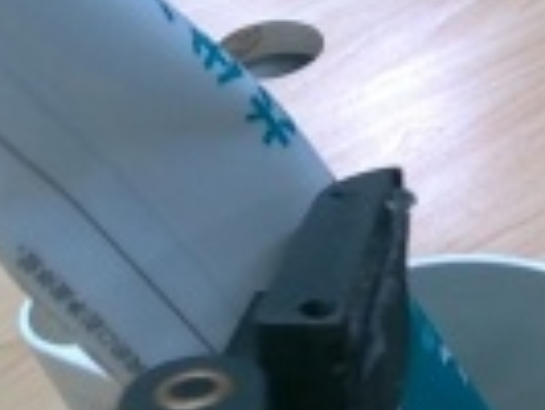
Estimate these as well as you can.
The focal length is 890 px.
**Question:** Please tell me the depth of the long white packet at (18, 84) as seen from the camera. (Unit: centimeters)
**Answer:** 8 cm

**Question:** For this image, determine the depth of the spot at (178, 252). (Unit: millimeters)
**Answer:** 88 mm

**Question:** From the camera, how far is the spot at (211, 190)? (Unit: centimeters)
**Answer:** 9 cm

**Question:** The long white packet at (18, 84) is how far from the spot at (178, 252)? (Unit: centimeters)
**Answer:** 2 cm

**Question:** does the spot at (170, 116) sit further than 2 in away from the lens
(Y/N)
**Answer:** Y

